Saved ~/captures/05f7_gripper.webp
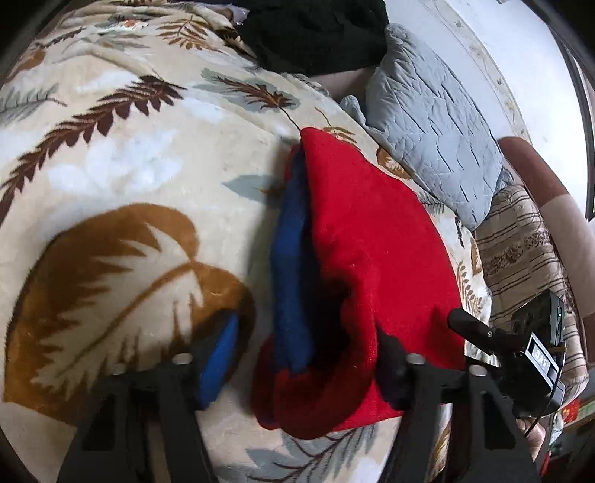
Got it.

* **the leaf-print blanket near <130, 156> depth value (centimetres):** 11.1
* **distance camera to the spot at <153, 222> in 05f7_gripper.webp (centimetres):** 10.7
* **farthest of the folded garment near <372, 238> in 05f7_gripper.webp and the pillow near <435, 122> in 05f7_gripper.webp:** pillow
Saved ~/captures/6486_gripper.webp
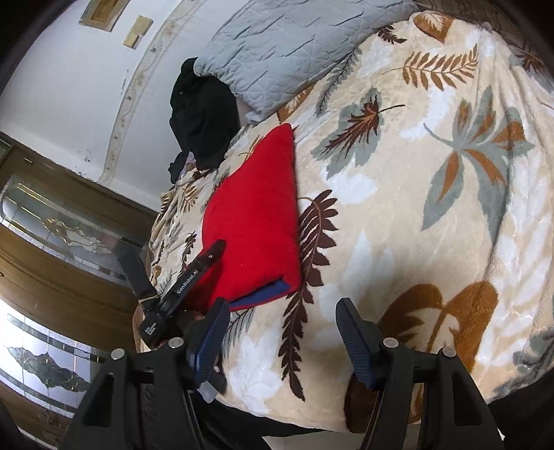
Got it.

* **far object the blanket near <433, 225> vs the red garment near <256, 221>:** red garment
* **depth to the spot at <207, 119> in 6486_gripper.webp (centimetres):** 56.5
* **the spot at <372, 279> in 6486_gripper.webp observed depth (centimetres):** 15.8
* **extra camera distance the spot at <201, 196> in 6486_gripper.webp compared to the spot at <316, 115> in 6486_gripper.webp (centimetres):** 29.1
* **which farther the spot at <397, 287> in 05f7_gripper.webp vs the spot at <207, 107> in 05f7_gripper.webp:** spot at <207, 107> in 05f7_gripper.webp
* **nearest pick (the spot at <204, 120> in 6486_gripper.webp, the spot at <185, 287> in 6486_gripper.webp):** spot at <185, 287> in 6486_gripper.webp
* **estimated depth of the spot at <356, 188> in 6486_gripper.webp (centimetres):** 21.4
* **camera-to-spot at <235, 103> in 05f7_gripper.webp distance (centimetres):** 20.2
